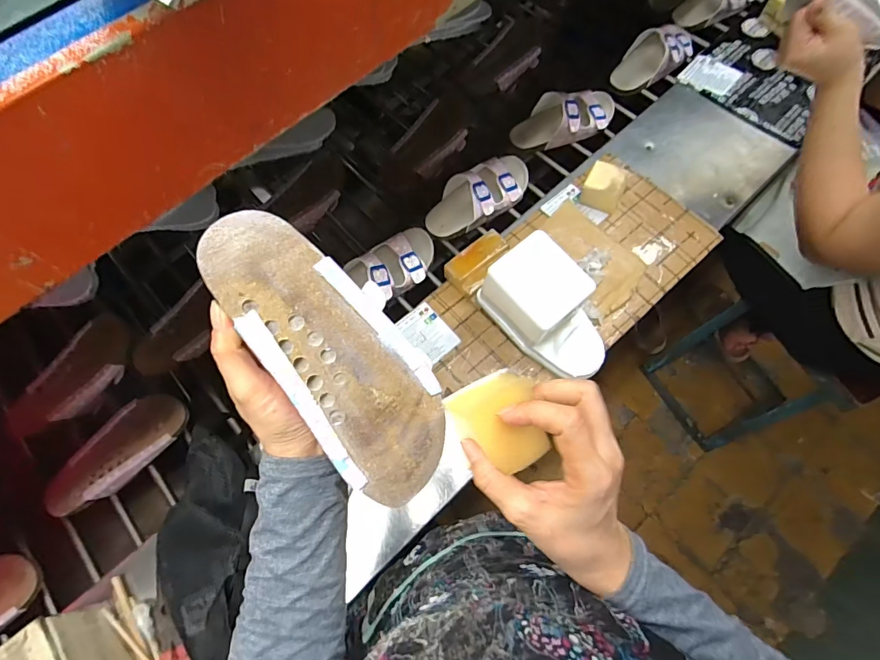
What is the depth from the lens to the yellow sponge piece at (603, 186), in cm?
68.0
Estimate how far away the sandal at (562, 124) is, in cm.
79.5
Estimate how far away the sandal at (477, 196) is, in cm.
74.4
